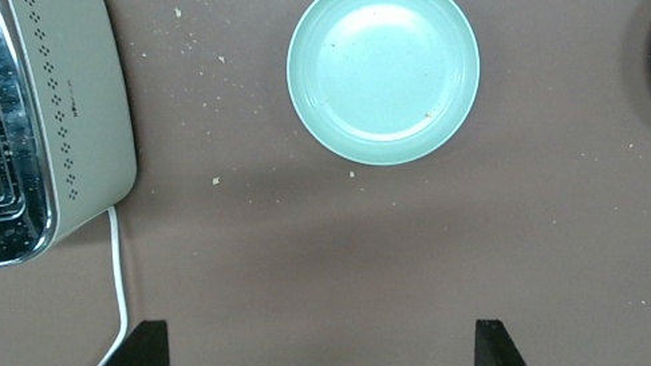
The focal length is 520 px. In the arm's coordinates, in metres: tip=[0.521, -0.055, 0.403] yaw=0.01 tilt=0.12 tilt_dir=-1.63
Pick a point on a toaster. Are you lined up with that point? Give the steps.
Toaster: pixel (28, 145)
Where the gripper would land: (349, 115)
Error right in the image ~ -0.237 m
Error up in the image ~ 0.012 m (measured in the arm's xy plane; from this camera angle, the point appears below the landing spot)
Image right, in the arm's axes = (cos(yaw), sin(yaw)) = (cos(0.01), sin(0.01)) = (1.000, 0.010)
Image up, in the arm's axes = (-sin(yaw), cos(yaw)) = (-0.010, 1.000)
Move = error right * image right + error up * image up = -0.237 * (1.000, 0.010) + 0.012 * (-0.010, 1.000) = (-0.237, 0.010) m
Target = tip + move = (0.521, -0.055) + (-0.237, 0.010) = (0.284, -0.045) m
Length of the move = sqrt((-0.237)**2 + 0.010**2) = 0.237 m
Lined up (within 0.02 m)? 0.237 >= 0.02, so no
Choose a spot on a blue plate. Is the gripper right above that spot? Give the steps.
Blue plate: pixel (383, 61)
Where the gripper would land: (349, 115)
Error right in the image ~ 0.037 m
Error up in the image ~ 0.057 m
Image right, in the arm's axes = (cos(yaw), sin(yaw)) = (cos(0.01), sin(0.01)) = (1.000, 0.010)
Image up, in the arm's axes = (-sin(yaw), cos(yaw)) = (-0.010, 1.000)
Move = error right * image right + error up * image up = 0.037 * (1.000, 0.010) + 0.057 * (-0.010, 1.000) = (0.036, 0.057) m
Target = tip + move = (0.521, -0.055) + (0.036, 0.057) = (0.557, 0.002) m
Length of the move = sqrt(0.036**2 + 0.057**2) = 0.067 m
Lined up (within 0.02 m)? 0.067 >= 0.02, so no
